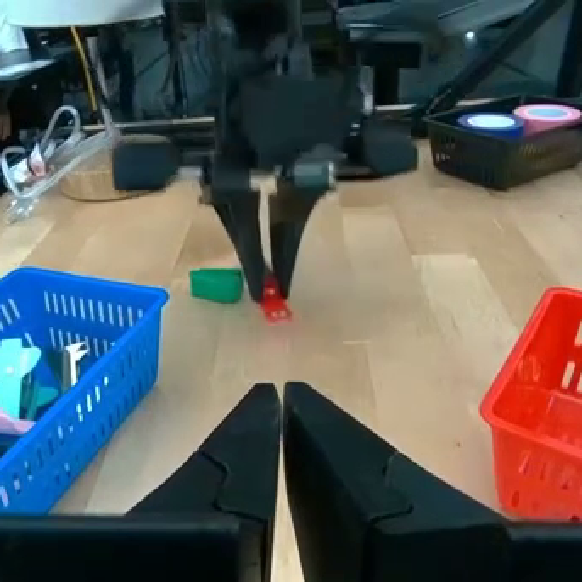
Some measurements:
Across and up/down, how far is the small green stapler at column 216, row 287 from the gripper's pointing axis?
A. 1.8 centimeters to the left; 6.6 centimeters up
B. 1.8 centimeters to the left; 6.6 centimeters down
B
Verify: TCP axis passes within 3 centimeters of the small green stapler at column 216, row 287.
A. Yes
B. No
B
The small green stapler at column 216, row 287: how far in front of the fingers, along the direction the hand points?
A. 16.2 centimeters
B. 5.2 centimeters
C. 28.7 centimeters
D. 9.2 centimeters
C
